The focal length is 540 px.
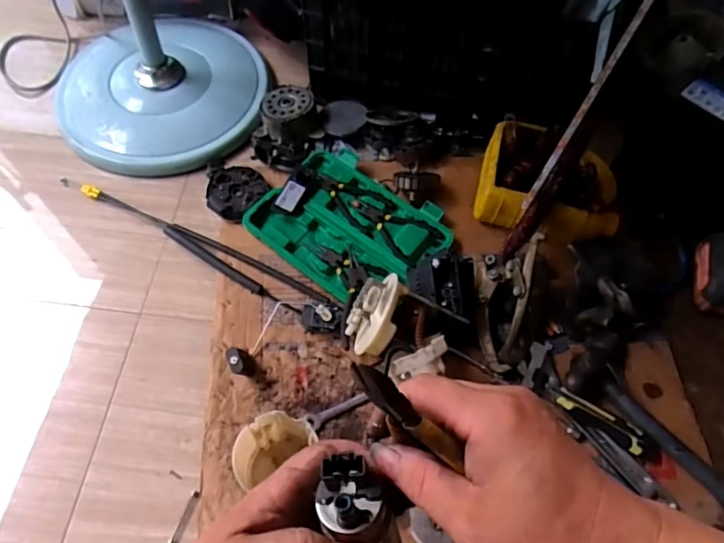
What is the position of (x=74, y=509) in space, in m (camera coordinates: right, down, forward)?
(-0.373, 0.310, 0.696)

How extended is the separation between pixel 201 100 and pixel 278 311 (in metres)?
0.485

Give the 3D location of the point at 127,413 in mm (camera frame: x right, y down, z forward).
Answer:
(-334, 202, 762)

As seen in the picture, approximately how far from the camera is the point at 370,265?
86.8cm

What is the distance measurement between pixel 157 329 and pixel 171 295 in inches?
2.37

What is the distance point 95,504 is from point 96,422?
10.8cm

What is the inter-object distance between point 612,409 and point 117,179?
0.908m

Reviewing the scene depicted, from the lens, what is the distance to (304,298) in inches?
33.30

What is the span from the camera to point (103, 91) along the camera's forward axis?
1.058m

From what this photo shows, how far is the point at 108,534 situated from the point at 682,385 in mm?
831

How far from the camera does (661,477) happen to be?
72.7 cm

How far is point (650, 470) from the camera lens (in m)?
0.732

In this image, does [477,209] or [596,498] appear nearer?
[596,498]

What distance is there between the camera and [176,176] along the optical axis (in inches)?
38.96

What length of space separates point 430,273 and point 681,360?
41.9cm

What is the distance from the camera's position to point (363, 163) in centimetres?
98.3

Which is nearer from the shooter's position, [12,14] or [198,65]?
[198,65]

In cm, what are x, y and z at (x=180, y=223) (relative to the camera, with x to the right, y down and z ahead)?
(-31.4, -8.3, 92.4)

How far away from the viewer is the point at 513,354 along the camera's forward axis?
2.555 ft

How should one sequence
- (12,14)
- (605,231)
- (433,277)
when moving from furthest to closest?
(12,14) → (605,231) → (433,277)

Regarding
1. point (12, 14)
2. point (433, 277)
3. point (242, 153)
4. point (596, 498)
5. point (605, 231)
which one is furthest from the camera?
point (12, 14)

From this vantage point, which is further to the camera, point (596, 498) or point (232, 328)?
point (232, 328)

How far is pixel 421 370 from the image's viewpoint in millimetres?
683
